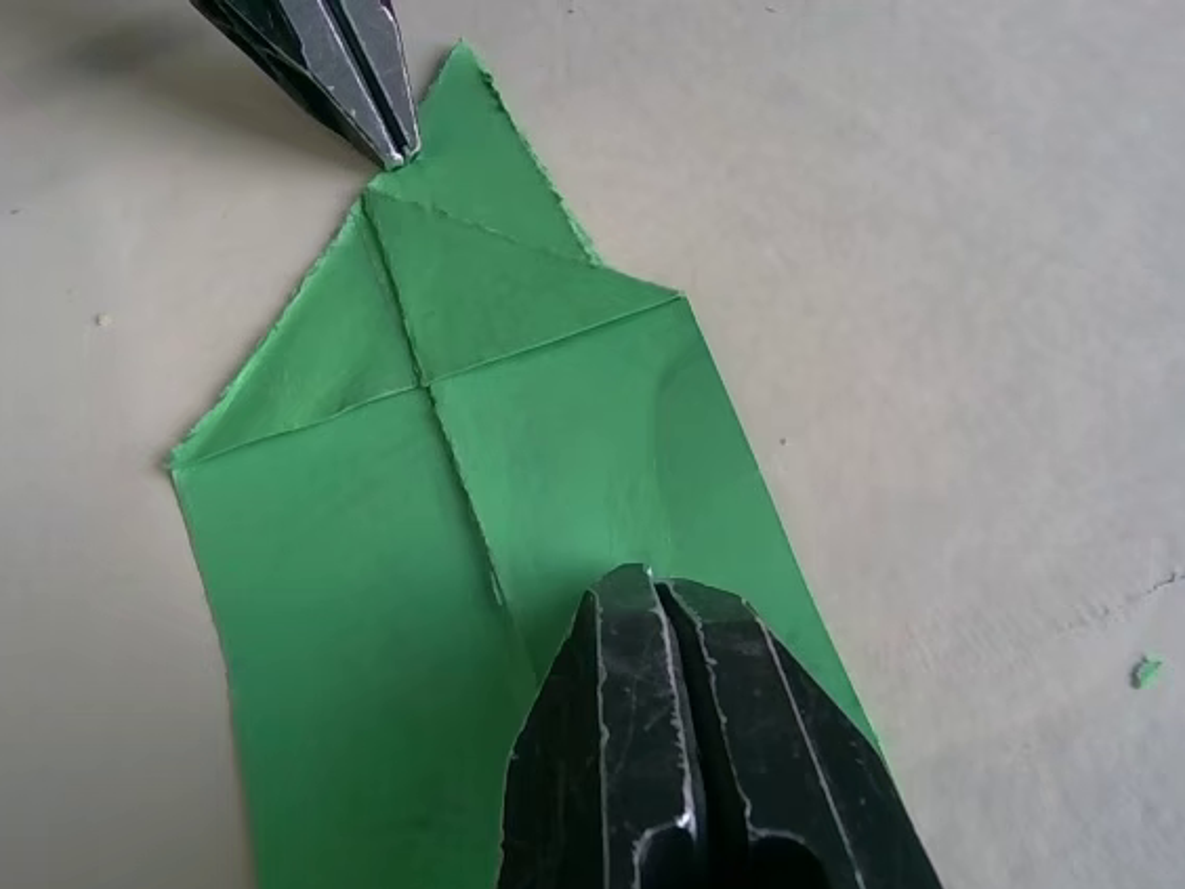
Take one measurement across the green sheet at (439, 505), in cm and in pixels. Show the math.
Physical span: about 7.6 cm
Opposite edges: (210, 603), (721, 386)
Span in the image = sqrt((721 - 210)^2 + (603 - 386)^2) = 555 px
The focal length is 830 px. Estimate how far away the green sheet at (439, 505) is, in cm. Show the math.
Depth = focal length * physical span / span in the image = 830 * 7.6 / 555 = 11.4 cm
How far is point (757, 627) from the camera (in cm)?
8.3
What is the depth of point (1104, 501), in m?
0.109
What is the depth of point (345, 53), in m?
0.131
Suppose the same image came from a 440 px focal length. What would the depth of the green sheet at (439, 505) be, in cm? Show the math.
Depth = focal length * physical span / span in the image = 440 * 7.6 / 555 = 6.0 cm
